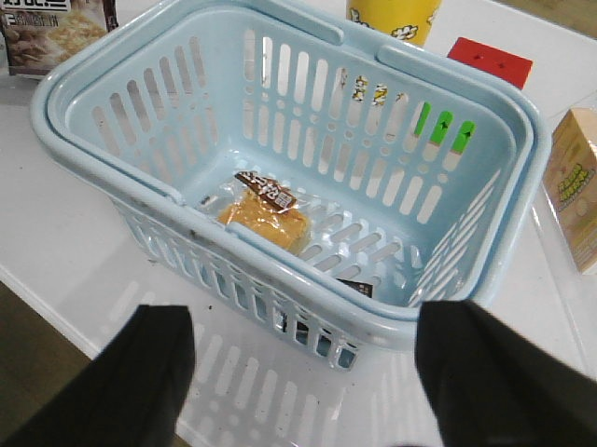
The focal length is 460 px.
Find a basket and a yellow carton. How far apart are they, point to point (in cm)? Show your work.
Basket: at (425, 149), depth ≈ 39.6 cm
Yellow carton: at (571, 181), depth ≈ 47.6 cm
Offset across the image ≈ 17.2 cm
Depth offset = 47.6 − 39.6 = 8.0 cm
Total distance = √(offset across the image² + depth offset²) = √(17.2² + 8.0²) = 19.0 cm
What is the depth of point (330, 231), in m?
0.47
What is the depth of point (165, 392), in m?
0.09
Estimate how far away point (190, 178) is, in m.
0.49
